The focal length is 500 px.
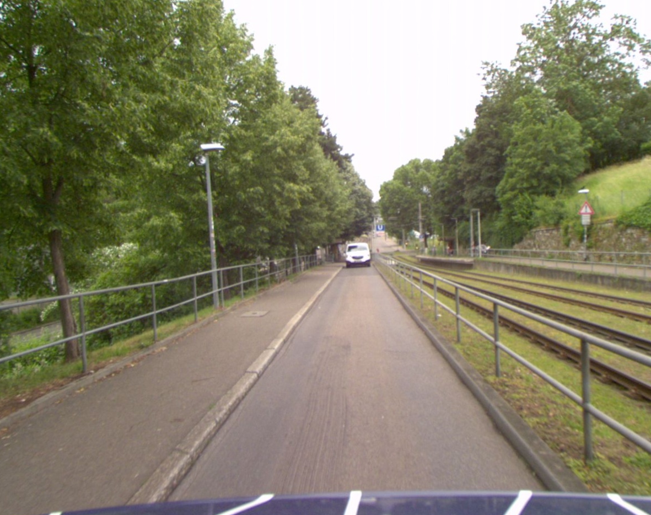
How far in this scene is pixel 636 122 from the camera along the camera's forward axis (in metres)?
43.3

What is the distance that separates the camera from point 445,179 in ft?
208

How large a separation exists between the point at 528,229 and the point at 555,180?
447 cm

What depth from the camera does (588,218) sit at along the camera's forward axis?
26.4m

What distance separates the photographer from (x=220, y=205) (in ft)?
48.6

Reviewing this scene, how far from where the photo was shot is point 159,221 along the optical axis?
13.3 m

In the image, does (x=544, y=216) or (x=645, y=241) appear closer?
(x=645, y=241)

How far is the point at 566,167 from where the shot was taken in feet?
117

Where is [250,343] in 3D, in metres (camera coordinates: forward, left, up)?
(8.51, 1.20, -1.43)

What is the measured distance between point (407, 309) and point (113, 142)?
23.3ft

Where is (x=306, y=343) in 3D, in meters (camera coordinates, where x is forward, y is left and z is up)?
(8.94, 0.28, -1.50)

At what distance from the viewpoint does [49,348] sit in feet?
59.3

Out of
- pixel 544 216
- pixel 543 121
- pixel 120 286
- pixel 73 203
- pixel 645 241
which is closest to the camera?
pixel 73 203

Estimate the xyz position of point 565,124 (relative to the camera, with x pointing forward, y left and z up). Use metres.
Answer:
(35.73, -17.88, 9.81)

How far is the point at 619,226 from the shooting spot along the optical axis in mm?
23645

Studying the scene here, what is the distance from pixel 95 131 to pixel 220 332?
186 inches

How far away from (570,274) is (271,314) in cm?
1625

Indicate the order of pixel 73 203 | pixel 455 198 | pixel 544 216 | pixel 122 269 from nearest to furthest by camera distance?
pixel 73 203 < pixel 122 269 < pixel 544 216 < pixel 455 198

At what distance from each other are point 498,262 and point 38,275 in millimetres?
31384

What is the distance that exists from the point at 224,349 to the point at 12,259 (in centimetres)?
314

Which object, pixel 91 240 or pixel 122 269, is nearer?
pixel 91 240

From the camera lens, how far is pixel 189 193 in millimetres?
17228

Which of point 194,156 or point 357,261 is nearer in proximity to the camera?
point 194,156
